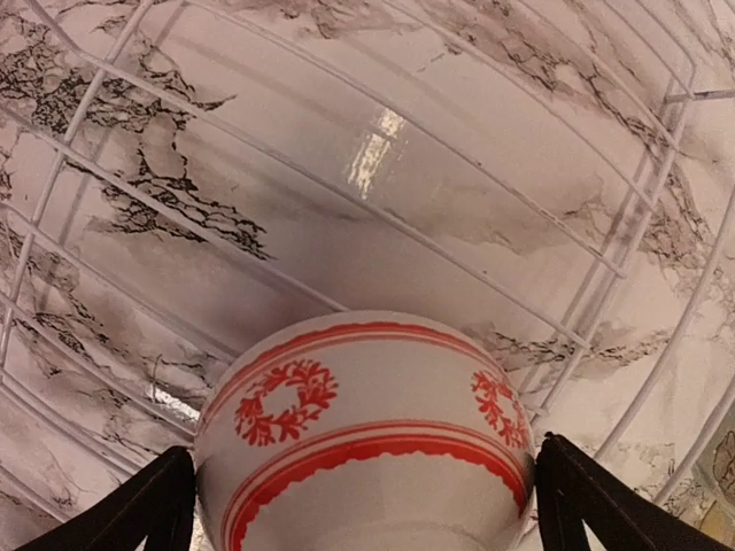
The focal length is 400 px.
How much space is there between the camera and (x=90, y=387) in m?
0.138

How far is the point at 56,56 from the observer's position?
0.114 metres

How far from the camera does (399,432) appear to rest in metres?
0.076

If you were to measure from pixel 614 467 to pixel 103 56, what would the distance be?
1.007ft

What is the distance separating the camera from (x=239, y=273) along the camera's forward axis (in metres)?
0.134

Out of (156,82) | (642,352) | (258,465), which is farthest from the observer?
(642,352)

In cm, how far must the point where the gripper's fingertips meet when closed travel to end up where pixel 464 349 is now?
4.3

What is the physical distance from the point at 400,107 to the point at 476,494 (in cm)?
11.9

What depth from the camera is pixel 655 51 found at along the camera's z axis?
0.423ft

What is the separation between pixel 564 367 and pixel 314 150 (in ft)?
0.435

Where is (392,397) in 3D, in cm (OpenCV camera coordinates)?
(0.7, 2.7, 8.3)

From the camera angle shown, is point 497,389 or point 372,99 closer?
point 497,389

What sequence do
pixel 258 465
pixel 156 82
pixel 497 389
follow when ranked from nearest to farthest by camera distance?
pixel 258 465
pixel 497 389
pixel 156 82

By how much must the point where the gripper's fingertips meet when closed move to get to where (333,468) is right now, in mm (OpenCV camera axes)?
(-6, -13, -22)

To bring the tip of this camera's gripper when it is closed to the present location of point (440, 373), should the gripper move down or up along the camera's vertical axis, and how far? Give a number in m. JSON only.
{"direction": "up", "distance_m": 0.028}

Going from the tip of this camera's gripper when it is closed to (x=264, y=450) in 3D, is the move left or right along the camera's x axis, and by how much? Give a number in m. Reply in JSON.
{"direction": "left", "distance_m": 0.021}

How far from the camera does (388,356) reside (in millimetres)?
94

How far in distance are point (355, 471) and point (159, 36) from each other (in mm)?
155

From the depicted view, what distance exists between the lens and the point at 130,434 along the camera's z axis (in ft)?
0.466

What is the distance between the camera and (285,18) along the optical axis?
0.120 meters

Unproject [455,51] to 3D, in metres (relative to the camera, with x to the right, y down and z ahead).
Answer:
(0.036, -0.081, 0.126)

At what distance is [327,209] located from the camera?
0.133m

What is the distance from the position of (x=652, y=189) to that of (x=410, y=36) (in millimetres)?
123

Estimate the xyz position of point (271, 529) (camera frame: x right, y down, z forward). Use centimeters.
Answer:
(-1.8, 5.2, 6.8)

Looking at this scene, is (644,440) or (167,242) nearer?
(167,242)

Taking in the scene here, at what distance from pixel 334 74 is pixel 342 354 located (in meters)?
0.094
